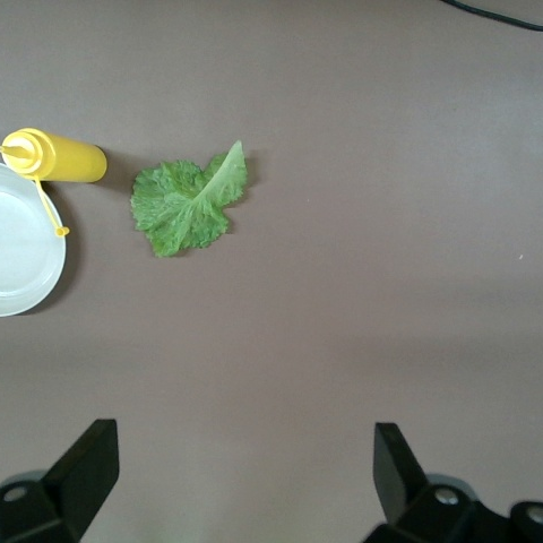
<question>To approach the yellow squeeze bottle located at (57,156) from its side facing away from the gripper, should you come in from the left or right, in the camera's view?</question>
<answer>left</answer>
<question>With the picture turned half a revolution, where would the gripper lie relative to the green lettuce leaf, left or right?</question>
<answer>left</answer>
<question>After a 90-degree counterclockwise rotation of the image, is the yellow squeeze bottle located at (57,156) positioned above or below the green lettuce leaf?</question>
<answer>below</answer>
